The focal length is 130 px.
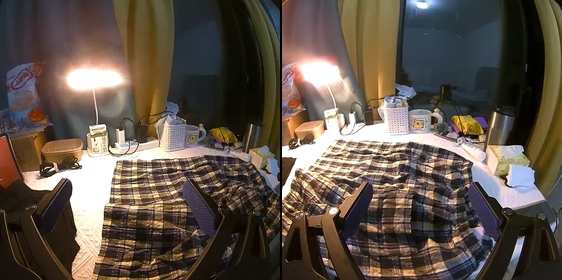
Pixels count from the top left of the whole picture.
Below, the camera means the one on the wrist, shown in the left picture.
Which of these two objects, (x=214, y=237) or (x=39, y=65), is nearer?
(x=214, y=237)

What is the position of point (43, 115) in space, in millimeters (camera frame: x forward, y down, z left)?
(408, -98, 369)

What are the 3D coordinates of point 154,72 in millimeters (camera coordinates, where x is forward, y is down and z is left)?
(471, -263, -61)

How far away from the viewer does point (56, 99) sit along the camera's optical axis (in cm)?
42.8

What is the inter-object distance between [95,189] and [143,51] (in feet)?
1.671

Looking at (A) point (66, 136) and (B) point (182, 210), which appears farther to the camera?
(A) point (66, 136)

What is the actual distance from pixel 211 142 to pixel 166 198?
41.6cm

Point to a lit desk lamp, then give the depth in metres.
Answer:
[94, 79], 0.364 metres

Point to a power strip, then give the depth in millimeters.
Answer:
(134,144), 550 millimeters

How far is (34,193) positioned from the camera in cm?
24.3

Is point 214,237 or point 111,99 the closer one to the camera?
point 214,237

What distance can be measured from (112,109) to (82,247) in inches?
17.84

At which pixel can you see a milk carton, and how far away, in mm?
(98, 140), 483 mm

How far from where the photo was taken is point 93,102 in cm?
46.5

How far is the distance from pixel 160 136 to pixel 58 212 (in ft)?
1.729

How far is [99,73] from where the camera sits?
14.08 inches

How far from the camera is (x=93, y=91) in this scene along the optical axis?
1.404 ft

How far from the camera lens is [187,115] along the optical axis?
2.335ft

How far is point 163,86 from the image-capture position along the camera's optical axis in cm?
50.3

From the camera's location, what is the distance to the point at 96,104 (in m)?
0.473
